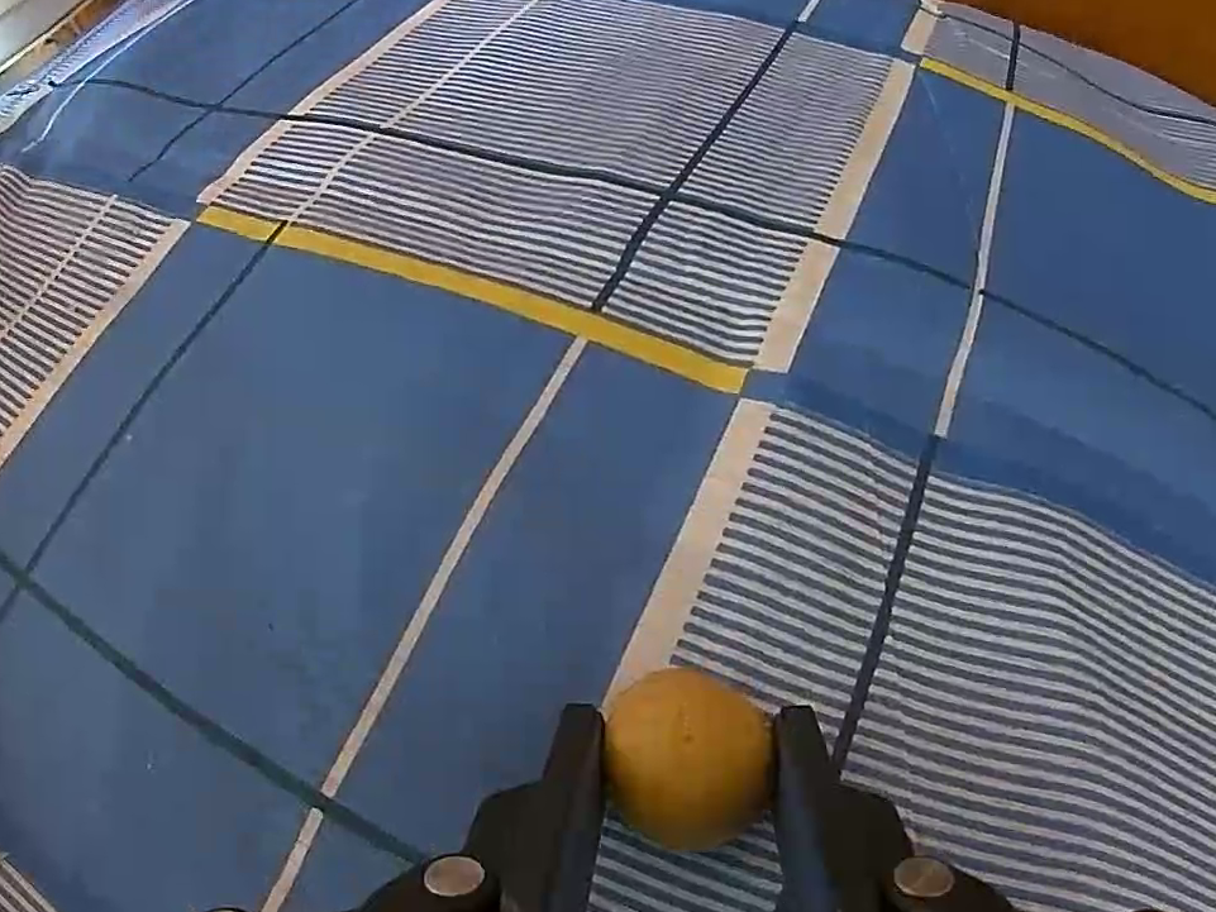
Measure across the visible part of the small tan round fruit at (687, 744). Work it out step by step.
True size ≈ 2.7 cm
Opposite edges: (687, 668), (687, 849)
Size in the image = 849 - 668 = 181 px
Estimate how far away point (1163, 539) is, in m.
0.14
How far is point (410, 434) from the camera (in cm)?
14.8
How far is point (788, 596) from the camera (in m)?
0.14
